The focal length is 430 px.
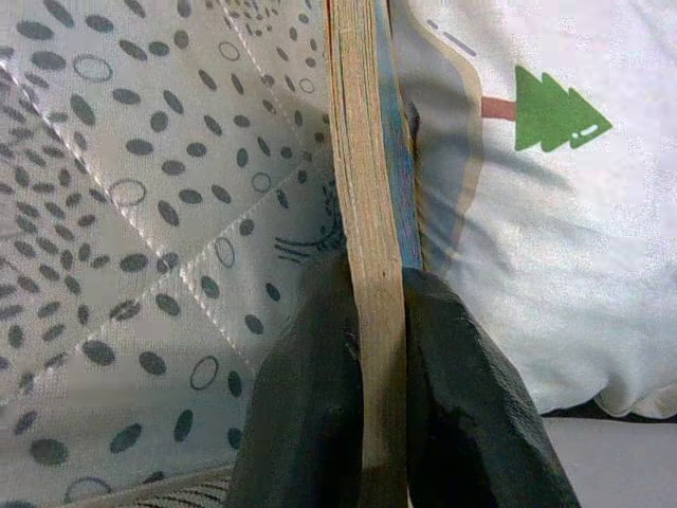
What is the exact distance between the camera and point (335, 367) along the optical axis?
2.39 inches

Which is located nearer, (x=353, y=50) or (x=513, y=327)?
(x=353, y=50)

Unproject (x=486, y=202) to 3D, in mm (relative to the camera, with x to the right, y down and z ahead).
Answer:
(83, -27, 243)

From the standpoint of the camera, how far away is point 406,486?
0.241ft

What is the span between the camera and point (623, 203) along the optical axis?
0.714 ft

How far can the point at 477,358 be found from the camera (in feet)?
0.213

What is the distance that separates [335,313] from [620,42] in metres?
0.239

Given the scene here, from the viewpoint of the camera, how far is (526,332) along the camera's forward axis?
24.2 centimetres

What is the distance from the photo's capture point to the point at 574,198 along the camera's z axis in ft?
0.726

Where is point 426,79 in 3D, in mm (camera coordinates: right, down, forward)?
(51, -100, 252)

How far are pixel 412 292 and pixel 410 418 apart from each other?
0.021 meters

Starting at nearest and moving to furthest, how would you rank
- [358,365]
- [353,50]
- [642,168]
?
[358,365], [353,50], [642,168]

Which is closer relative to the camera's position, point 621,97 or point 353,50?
point 353,50

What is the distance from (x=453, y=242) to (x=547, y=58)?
0.360 feet

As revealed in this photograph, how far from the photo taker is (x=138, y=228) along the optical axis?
0.416 ft

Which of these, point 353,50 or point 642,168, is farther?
point 642,168

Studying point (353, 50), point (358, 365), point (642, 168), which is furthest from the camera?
point (642, 168)

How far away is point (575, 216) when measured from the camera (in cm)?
22.2

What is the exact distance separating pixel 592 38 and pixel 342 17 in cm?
19.2

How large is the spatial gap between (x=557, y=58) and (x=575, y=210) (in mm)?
80

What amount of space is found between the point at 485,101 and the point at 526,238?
0.079m

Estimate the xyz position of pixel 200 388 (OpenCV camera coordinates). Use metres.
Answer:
(-0.040, 0.039, 0.123)

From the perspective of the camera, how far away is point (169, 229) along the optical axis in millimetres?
132
